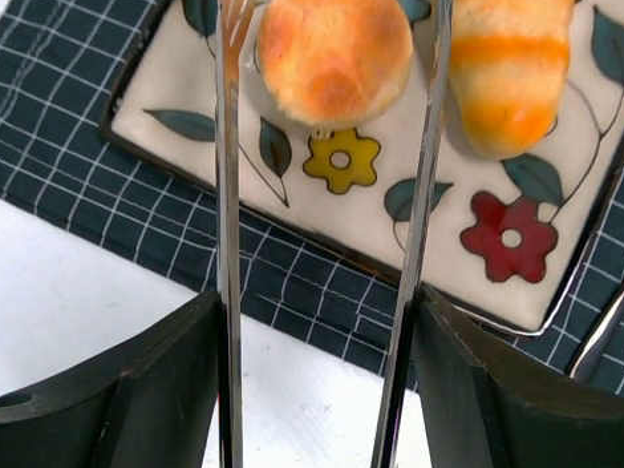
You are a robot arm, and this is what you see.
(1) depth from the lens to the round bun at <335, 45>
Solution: roughly 7.9 inches
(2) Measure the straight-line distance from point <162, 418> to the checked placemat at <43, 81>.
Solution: roughly 8.2 inches
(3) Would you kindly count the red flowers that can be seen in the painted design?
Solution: There is one red flower in view.
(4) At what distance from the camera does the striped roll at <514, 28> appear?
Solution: roughly 7.9 inches
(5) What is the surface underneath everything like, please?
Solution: A plain white surface
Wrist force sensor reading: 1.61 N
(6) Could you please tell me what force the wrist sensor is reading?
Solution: The wrist force sensor is reading 1.61 N.
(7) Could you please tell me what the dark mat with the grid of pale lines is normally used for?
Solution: It is normally used to protect a table and to set dishes on during a meal.
